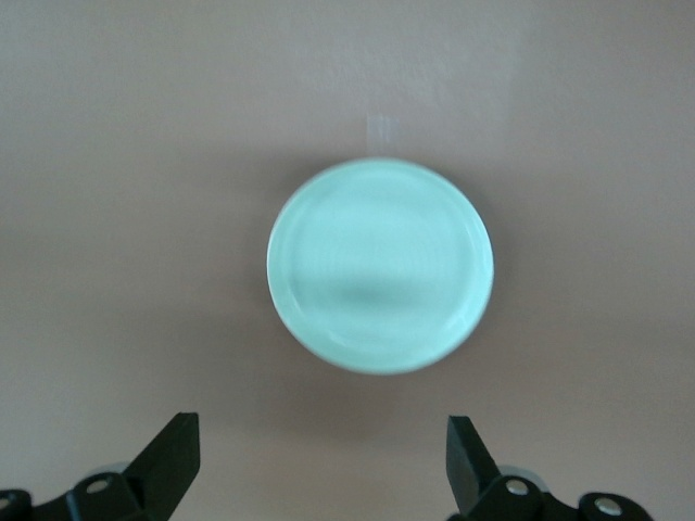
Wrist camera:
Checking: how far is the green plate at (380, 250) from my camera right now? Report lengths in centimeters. 35.4 cm
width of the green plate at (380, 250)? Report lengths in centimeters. 18.7 cm
